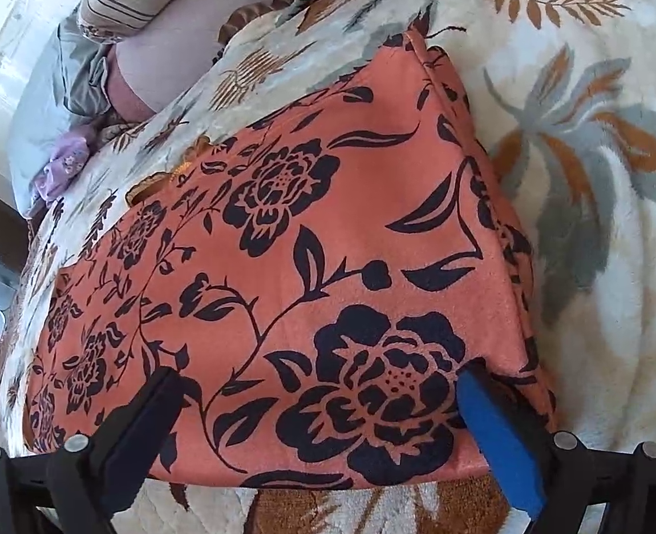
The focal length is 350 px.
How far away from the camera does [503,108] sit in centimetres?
15.8

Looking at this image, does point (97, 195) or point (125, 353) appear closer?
point (125, 353)

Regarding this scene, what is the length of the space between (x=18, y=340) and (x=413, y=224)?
0.77 m

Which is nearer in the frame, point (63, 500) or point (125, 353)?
point (63, 500)

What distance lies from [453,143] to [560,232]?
2.19 inches

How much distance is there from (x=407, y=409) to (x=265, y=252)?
0.319ft

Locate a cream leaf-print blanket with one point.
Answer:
(624,236)

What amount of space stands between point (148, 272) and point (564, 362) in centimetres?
25.0

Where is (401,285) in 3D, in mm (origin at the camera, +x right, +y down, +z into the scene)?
(25, 6, 118)

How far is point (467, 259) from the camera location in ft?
0.35

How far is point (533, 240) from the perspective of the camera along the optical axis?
0.12 metres

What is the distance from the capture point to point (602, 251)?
0.10 meters

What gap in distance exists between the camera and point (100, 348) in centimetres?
22.1

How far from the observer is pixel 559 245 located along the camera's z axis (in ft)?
0.37

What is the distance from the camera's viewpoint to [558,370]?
0.315ft

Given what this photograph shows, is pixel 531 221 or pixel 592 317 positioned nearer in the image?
pixel 592 317

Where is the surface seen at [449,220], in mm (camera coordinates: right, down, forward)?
(43, -16, 117)

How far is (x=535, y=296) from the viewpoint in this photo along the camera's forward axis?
112mm
